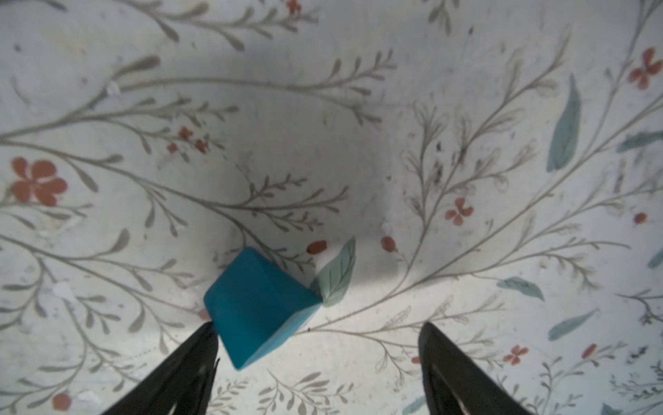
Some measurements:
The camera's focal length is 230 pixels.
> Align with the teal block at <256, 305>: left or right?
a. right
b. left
b.
